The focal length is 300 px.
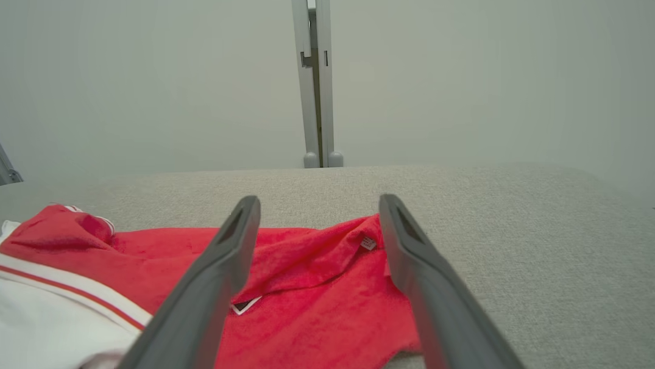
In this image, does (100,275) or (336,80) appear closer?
(100,275)

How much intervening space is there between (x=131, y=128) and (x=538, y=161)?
1.108m

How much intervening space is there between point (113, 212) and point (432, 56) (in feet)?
2.297

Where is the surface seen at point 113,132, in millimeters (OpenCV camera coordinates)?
(-616, -151, 826)

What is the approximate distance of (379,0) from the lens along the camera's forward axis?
65.9 centimetres

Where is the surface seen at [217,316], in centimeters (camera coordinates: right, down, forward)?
(-2.7, 3.2, 7.2)

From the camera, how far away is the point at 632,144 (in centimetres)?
77.3

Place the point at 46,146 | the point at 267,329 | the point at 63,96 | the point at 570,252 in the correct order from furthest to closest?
the point at 46,146
the point at 63,96
the point at 570,252
the point at 267,329

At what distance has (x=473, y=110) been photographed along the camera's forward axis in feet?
2.491

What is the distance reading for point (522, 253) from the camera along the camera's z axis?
28.4cm

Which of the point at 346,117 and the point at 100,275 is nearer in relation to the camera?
the point at 100,275

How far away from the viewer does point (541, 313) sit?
0.229 meters

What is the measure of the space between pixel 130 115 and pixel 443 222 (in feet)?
2.810

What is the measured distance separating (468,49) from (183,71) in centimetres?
68.7

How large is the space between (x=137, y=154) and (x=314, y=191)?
28.44 inches

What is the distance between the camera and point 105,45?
716 mm

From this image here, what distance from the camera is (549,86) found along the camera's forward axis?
0.722 m

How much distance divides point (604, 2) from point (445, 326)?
89.8 centimetres

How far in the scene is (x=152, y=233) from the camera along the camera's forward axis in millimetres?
298

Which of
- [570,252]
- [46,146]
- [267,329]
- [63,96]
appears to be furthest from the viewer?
[46,146]

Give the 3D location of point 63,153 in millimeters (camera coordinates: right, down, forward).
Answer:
(-813, -95, 864)

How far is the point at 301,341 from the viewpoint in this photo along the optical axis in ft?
0.664

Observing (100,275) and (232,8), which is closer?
(100,275)
